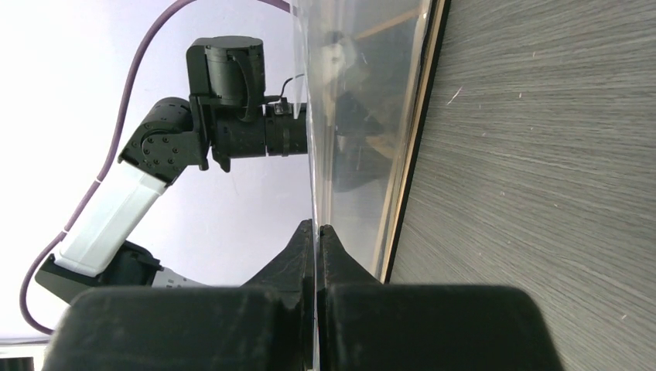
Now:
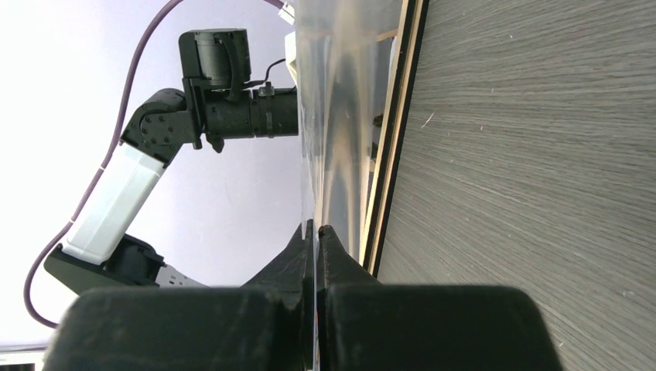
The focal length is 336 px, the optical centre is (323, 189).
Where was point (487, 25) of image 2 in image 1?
out of view
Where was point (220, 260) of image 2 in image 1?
[225, 253]
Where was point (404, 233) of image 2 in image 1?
[430, 214]
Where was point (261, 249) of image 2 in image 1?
[267, 241]
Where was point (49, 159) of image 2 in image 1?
[53, 146]
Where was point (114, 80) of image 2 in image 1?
[121, 65]
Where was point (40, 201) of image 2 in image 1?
[43, 189]
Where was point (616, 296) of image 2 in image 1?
out of view
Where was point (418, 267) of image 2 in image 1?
[446, 248]
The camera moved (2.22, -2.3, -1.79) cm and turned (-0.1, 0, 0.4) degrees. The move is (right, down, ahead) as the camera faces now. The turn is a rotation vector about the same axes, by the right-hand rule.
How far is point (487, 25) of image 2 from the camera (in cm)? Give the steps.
In image 1: out of view, so can't triangulate
Depth ≈ 24.8 cm
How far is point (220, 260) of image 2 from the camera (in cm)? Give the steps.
In image 1: (225, 253)
Lens distortion: small
Without the rotation = (225, 253) rotated by (0.1, 0, -0.4) degrees = (225, 253)
Parallax in y = 253 - 260 = -7 px, too small to triangulate
Depth ≈ 87.0 cm
